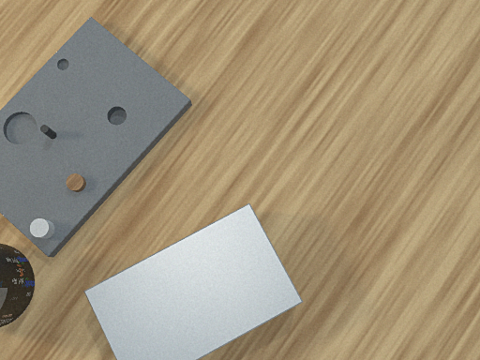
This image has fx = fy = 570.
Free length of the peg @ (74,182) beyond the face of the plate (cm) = 0.7
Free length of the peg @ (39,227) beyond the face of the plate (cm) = 1.2
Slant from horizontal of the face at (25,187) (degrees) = 0
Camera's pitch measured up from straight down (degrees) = 10
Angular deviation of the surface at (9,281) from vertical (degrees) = 0
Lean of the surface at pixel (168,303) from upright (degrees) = 90
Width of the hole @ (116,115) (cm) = 1.3
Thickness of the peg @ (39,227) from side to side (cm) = 1.2
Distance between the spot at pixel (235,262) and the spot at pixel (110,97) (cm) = 13.9
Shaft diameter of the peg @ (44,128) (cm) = 0.5
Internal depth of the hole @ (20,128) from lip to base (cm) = 0.5
